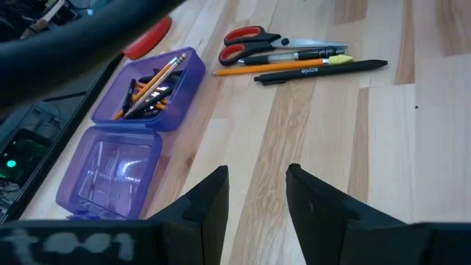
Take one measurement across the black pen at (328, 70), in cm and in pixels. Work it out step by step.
True size ≈ 14.3 cm
Edges: (255, 81), (387, 62)
Size in the image = √((387 − 255)² + (81 − 62)²) = 133 px
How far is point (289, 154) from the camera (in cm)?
23.4
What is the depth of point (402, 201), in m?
0.17
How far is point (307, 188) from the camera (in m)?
0.08
